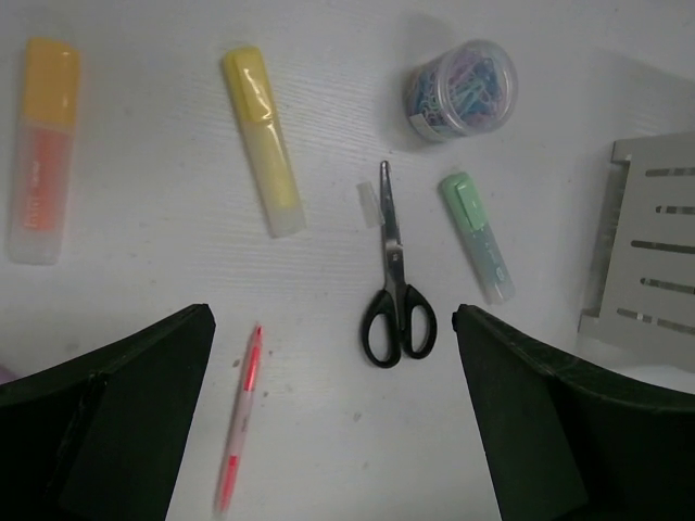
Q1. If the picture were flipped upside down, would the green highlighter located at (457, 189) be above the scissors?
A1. No.

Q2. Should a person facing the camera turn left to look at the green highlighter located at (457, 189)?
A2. Yes.

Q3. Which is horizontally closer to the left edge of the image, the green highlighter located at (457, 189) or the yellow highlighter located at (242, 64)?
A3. The yellow highlighter.

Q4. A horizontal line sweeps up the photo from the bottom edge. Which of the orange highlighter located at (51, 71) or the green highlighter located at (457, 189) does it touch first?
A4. The green highlighter.

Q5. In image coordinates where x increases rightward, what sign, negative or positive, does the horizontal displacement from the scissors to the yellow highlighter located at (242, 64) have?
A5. Negative.

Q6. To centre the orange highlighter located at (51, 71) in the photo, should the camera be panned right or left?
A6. Left.

